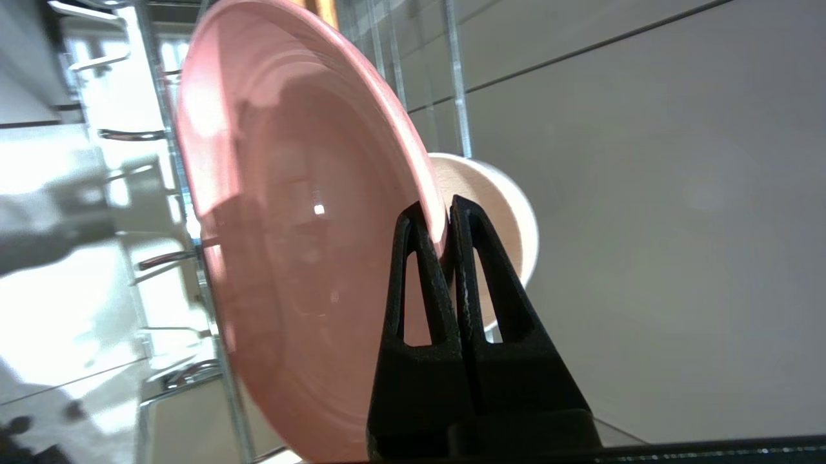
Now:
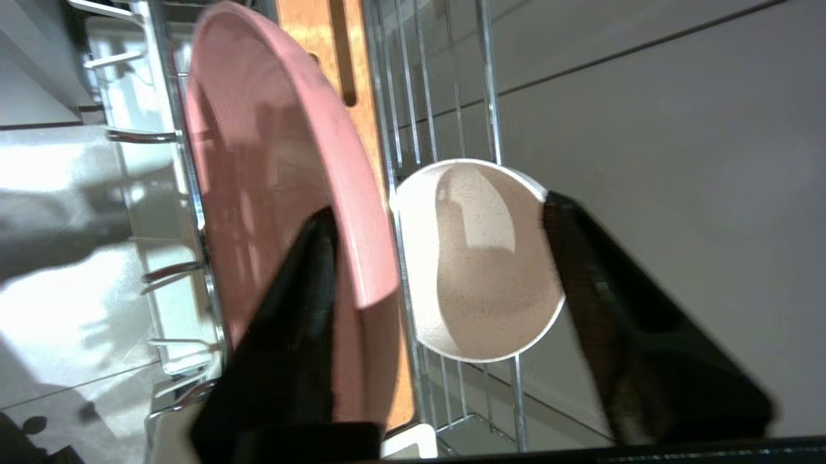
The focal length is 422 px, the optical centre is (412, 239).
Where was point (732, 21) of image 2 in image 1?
[668, 24]
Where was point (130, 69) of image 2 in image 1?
[108, 69]
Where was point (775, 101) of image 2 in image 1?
[705, 96]
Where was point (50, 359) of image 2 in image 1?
[32, 359]
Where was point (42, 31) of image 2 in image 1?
[23, 33]
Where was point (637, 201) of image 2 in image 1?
[594, 188]
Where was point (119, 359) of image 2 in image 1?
[104, 357]
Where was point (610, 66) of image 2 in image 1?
[567, 63]
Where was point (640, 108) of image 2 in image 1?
[594, 102]
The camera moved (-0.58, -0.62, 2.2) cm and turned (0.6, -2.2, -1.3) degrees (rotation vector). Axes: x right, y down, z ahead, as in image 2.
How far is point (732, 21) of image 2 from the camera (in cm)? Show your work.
In image 1: (668, 24)
Lens distortion: small
With the camera's turn undone = (668, 24) rotated by (-0.6, 2.2, 1.3) degrees = (694, 30)
Shift in x = 694 - 732 = -38 px
Pixels from centre = 694 - 412 = 282 px
Depth = (focal length × move right - pixels from centre × move ahead) / shift = (422 × (-0.58) - 282 × 2.2) / (-38) = (-244.76 - 620.4) / (-38) = -865.16 / (-38) = 22.8 cm
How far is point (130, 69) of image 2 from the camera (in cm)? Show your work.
In image 1: (108, 69)
Lens distortion: small
With the camera's turn undone = (108, 69) rotated by (-0.6, 2.2, 1.3) degrees = (137, 72)
Shift in x = 137 - 130 = 7 px, too small to triangulate
Depth ≈ 45.6 cm
